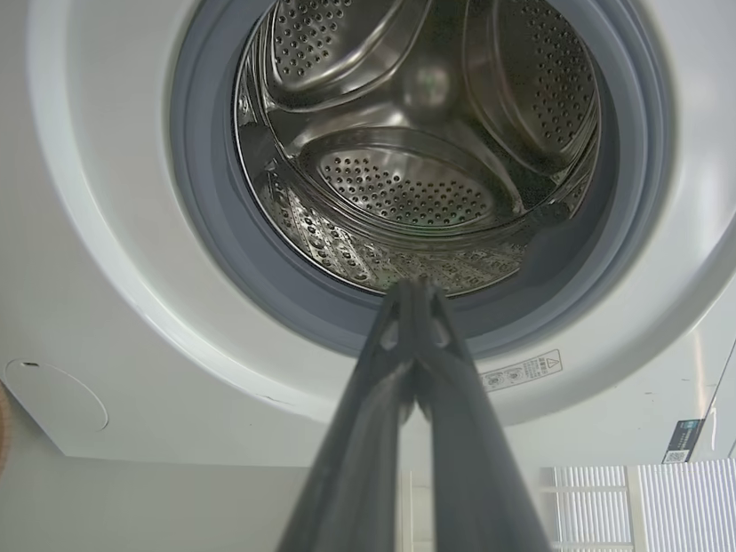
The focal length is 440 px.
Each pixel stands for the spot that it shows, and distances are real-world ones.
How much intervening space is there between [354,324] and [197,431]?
0.214 meters

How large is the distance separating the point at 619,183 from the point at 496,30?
0.390 metres

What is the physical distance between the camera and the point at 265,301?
391 mm

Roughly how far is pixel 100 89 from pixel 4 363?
32.1 centimetres

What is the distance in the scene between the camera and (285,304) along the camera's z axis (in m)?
0.392

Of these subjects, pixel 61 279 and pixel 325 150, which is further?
pixel 325 150

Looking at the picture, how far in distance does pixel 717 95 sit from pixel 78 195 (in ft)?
1.469

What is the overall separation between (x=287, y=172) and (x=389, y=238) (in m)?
0.199

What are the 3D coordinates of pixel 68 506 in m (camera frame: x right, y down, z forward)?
(-0.378, 0.292, 0.595)

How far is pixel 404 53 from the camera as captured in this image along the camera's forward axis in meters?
0.614

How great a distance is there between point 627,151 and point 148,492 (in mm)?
811

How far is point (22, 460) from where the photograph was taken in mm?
540

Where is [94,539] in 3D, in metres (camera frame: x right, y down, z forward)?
(-0.367, 0.355, 0.630)

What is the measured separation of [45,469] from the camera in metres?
0.570

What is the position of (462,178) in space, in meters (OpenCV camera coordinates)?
(0.155, -0.161, 0.705)

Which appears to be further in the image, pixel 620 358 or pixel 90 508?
pixel 90 508

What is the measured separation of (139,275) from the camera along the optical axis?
39.4cm

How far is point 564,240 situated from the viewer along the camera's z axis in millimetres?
355

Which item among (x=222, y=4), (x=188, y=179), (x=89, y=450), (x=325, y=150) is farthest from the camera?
(x=325, y=150)

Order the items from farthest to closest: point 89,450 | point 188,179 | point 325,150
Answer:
point 325,150 > point 89,450 > point 188,179

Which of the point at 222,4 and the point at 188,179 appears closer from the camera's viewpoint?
the point at 222,4

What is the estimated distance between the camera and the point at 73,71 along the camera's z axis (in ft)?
1.017

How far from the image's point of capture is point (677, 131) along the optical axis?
0.843ft
